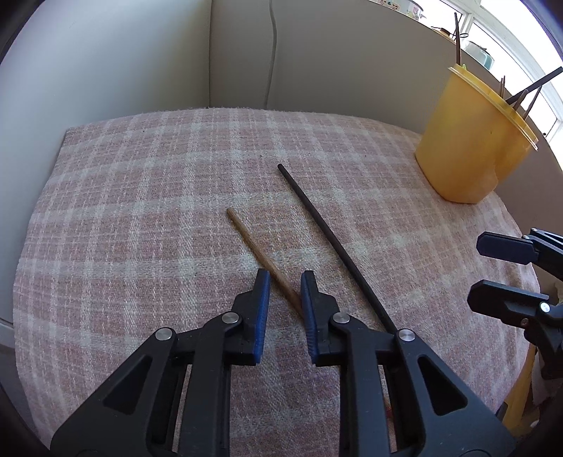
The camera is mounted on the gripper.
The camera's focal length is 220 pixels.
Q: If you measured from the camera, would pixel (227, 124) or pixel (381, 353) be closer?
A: pixel (381, 353)
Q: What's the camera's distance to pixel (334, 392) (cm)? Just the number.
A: 9.2
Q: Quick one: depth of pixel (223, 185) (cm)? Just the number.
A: 15.8
